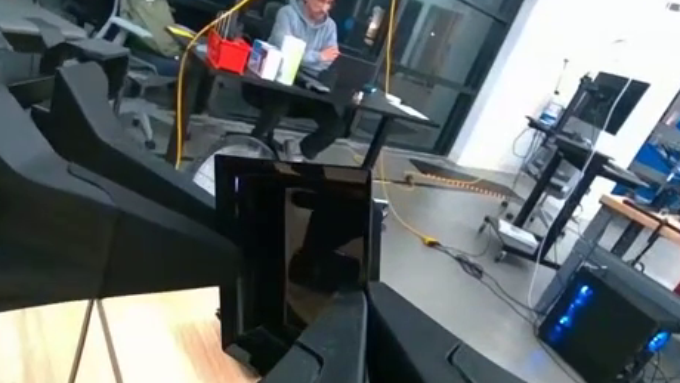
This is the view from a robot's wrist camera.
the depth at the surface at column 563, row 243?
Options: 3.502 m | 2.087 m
3.502 m

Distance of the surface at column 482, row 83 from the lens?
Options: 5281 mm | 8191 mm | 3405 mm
5281 mm

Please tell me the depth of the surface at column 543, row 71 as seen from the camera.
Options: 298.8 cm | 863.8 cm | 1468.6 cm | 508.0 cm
508.0 cm

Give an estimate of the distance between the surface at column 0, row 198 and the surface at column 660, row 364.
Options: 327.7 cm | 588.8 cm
327.7 cm

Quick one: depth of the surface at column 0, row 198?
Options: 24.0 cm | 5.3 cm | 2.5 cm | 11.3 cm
11.3 cm

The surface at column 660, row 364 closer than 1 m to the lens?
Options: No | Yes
No

